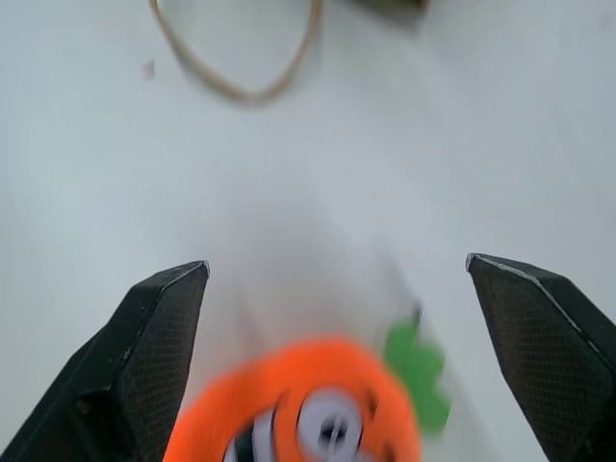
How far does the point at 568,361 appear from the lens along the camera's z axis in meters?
0.07

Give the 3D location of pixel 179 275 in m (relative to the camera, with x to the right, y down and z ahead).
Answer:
(-0.027, 0.010, 0.084)

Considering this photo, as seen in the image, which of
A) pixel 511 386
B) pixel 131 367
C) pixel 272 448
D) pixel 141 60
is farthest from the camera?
pixel 141 60

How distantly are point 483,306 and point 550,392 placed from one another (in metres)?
0.03

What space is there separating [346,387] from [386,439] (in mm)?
25

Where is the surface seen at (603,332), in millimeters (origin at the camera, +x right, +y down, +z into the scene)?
(50, 17, 62)

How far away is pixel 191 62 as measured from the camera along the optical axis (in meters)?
0.18

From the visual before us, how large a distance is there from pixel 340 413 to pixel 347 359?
19 millimetres

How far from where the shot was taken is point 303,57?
0.20 meters

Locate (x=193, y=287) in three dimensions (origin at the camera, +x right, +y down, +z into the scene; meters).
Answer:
(-0.027, 0.014, 0.093)

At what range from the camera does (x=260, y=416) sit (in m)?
0.13

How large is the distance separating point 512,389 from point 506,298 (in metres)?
0.02

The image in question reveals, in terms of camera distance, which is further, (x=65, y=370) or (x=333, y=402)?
(x=333, y=402)

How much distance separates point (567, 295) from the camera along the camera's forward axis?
0.230 feet

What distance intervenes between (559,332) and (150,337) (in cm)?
7.3

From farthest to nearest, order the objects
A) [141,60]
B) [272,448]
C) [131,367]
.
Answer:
[141,60], [272,448], [131,367]

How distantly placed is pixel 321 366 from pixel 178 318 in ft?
0.26

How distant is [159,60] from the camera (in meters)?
0.18

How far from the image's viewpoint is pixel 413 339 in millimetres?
170

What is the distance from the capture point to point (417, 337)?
17.1cm

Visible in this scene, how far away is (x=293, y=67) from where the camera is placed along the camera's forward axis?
0.643ft

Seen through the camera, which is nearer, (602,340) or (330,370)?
(602,340)

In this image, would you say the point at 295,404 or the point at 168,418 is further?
the point at 295,404
